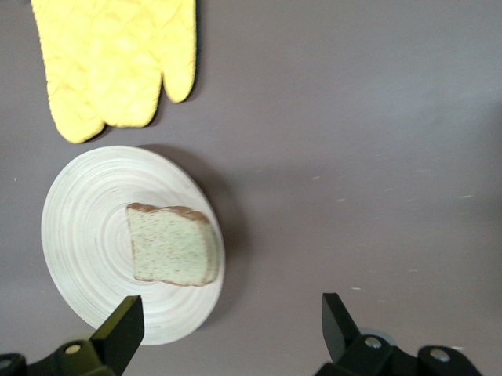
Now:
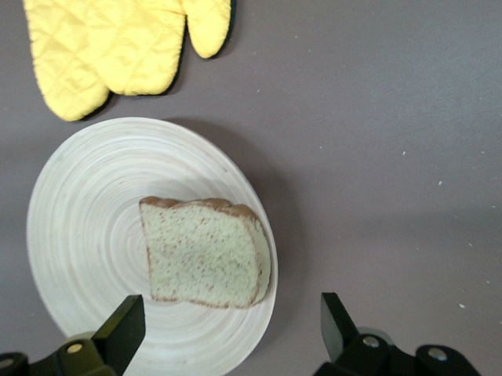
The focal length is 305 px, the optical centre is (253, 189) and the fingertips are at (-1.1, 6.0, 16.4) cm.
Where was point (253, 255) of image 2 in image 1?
[205, 248]
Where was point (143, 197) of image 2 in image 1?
[129, 203]
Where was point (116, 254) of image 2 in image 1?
[109, 245]
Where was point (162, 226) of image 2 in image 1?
[143, 225]
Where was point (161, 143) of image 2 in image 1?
[142, 165]
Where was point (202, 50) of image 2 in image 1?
[174, 97]
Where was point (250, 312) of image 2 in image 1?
[204, 289]
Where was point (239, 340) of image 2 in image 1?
[197, 310]
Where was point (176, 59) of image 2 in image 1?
[155, 102]
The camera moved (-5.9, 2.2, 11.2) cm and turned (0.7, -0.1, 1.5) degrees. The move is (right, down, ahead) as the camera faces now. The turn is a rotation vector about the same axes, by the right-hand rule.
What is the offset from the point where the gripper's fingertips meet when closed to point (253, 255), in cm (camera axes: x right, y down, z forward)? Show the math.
In image 1: (205, 248)
Lens distortion: small
Without the rotation = (205, 248) rotated by (-0.7, 0.1, -1.5) degrees = (207, 253)
Parallax in x = 207 − 253 = -46 px
Pixels from centre = 207 − 253 = -46 px
Depth = (focal length × move right − pixels from centre × move ahead) / parallax = (305 × (-5.9) − (-46) × 11.2) / (-46) = (-1799.5 − (-515.2)) / (-46) = -1284.3 / (-46) = 27.9 cm
Right of the camera = (x − centre x) × depth / focal length = (253 − 253) × 27.9 / 305 = 0.0 cm
Down from the camera = (y − centre y) × depth / focal length = (255 − 189) × 27.9 / 305 = 6.0 cm
From the fingertips = (right, down, depth) − fingertips = (0.0, 6.0, 27.9) − (-1.1, 6.0, 16.4) = (1.1, 0.0, 11.5) cm
Would the fingertips close on that exact spot? no
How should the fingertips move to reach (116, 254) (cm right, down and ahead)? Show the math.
In image 1: (109, 245)
Lens distortion: small
Without the rotation = (109, 245) rotated by (-0.7, 0.1, -1.5) degrees = (111, 253)
Parallax in x = 111 − 116 = -5 px, too small to triangulate
Depth by eye ≈ 36.0 cm
Right of the camera ≈ -16.3 cm
Down from the camera ≈ 7.8 cm
From the fingertips = (right, down, depth) − fingertips = (-16.3, 7.8, 36.0) − (-1.1, 6.0, 16.4) = (-15.2, 1.8, 19.6) cm
Would the fingertips close on that exact spot? no
